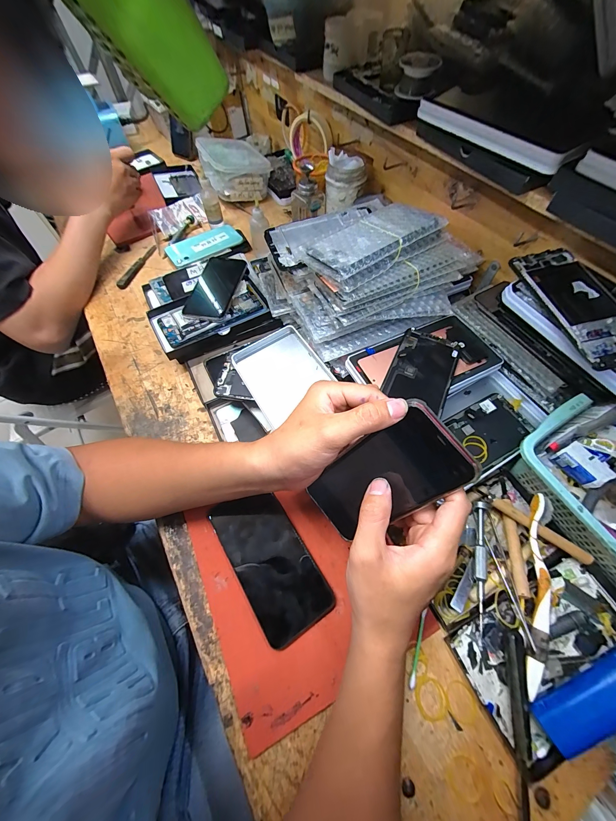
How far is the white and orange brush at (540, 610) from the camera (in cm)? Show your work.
Opposite edges: (540, 493), (536, 698)
Physical size across the line of sight ~ 20.5 cm
Size in the image = sqrt((540 - 536)**2 + (698 - 493)**2) = 205 px
Focal length ~ 290 px
Distance from the camera = focal length * physical size / size in the image = 290 * 20.5 / 205 = 29.0 cm
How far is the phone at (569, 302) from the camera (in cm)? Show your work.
Opposite edges: (523, 256), (615, 368)
Physical size across the line of sight ~ 15.0 cm
Size in the image = sqrt((615 - 523)**2 + (368 - 256)**2) = 145 px
Distance from the camera = focal length * physical size / size in the image = 290 * 15.0 / 145 = 30.0 cm
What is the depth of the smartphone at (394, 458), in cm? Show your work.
Opposite edges: (334, 527), (452, 433)
Physical size across the line of sight ~ 13.3 cm
Size in the image = sqrt((452 - 334)**2 + (527 - 433)**2) = 151 px
Distance from the camera = focal length * physical size / size in the image = 290 * 13.3 / 151 = 25.5 cm
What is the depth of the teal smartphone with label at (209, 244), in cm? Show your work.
Opposite edges: (168, 259), (240, 233)
Physical size across the line of sight ~ 15.6 cm
Size in the image = sqrt((240 - 168)**2 + (259 - 233)**2) = 77 px
Distance from the camera = focal length * physical size / size in the image = 290 * 15.6 / 77 = 58.8 cm
